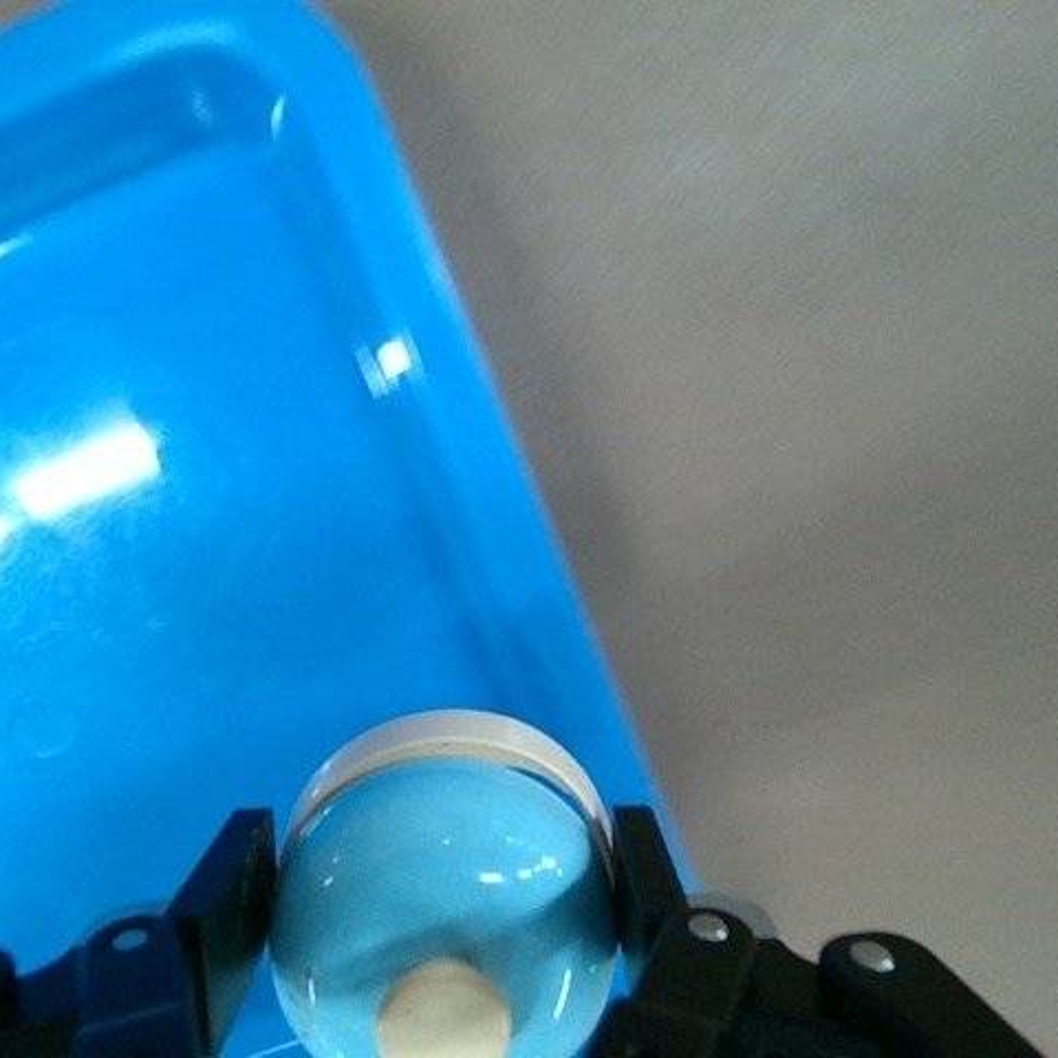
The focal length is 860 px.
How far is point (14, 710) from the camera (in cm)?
21.1
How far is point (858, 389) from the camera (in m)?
0.20
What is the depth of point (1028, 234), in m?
0.19
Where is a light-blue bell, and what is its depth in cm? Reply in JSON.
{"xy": [444, 882], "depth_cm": 12.1}
